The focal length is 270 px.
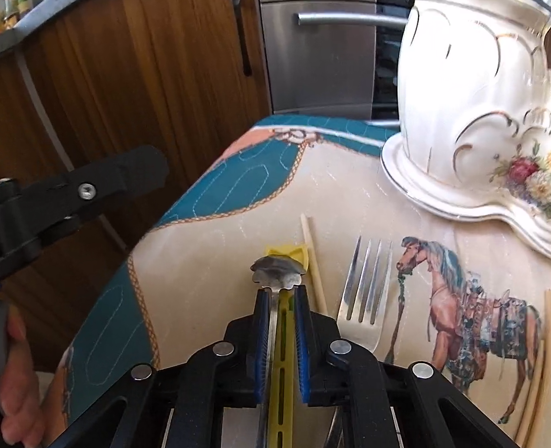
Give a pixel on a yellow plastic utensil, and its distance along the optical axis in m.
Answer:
[283, 360], 0.108 m

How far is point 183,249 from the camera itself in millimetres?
163

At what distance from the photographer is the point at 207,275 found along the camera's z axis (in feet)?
0.491

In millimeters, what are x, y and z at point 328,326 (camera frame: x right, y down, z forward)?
(19, 37, 91)

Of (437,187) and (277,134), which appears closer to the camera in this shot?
(437,187)

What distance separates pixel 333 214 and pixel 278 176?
0.053 meters

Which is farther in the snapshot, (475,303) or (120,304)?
(120,304)

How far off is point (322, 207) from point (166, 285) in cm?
11.1

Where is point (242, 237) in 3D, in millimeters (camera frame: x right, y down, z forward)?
(-21, 9, 166)

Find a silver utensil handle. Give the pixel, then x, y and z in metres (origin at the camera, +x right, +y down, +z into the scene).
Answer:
(278, 271), at (0.001, 0.024, 0.134)

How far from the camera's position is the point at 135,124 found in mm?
443

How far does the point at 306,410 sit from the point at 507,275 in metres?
0.145

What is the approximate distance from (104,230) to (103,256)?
6.7cm

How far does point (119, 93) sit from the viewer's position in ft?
1.275

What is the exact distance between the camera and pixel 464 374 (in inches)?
3.60

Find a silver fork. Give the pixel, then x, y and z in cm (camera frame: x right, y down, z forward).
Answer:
(363, 287), at (4.7, 3.4, 13.4)

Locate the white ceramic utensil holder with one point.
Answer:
(478, 87)

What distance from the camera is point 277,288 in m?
0.129

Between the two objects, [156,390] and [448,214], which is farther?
[448,214]

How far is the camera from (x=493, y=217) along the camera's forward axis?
13.1 cm

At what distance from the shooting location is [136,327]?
12.8 centimetres
